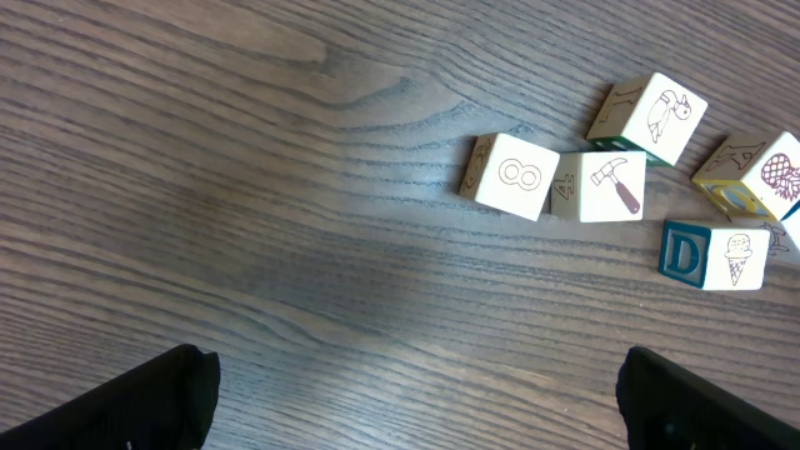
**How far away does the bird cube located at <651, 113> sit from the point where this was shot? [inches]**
approx. 6.7 inches

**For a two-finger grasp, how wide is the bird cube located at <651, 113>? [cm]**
approx. 4.0 centimeters

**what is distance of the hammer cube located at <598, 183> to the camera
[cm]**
approx. 17.3 centimeters

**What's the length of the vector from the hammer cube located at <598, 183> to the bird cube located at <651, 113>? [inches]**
approx. 1.5 inches

